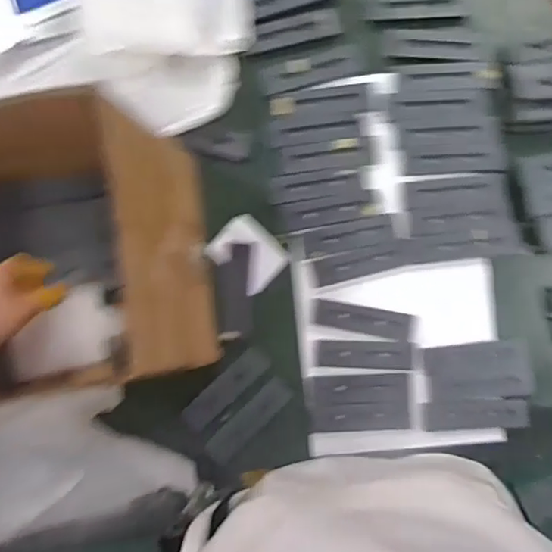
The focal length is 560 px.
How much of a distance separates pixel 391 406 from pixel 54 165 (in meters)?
0.438

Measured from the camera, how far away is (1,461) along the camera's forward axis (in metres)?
0.650

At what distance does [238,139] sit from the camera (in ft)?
2.058

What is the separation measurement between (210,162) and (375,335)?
0.845ft

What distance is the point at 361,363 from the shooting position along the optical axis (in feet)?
1.976

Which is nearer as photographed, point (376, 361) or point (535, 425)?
point (376, 361)

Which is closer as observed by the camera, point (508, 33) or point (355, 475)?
point (355, 475)

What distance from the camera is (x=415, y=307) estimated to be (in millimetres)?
596

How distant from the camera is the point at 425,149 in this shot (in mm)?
602

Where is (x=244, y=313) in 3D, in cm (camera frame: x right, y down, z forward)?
(-3.1, 4.2, 63.1)

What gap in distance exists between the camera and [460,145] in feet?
1.942

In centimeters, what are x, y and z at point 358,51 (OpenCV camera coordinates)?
(9.3, -24.5, 62.2)

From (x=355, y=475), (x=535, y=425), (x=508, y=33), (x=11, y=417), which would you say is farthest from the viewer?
(x=535, y=425)

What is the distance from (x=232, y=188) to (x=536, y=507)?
111.8cm

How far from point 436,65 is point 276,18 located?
18.1 cm

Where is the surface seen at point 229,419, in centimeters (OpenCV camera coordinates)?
(-4.7, 15.5, 61.5)

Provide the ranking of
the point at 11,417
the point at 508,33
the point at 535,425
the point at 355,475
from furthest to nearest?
the point at 535,425, the point at 11,417, the point at 508,33, the point at 355,475

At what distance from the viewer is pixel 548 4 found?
1.864 ft

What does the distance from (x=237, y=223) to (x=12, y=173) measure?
23.1 cm

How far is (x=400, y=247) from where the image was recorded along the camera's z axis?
0.605 meters

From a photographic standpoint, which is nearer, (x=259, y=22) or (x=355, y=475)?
(x=355, y=475)

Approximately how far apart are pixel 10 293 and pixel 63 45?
1.017ft

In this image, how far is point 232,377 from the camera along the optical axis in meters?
0.624
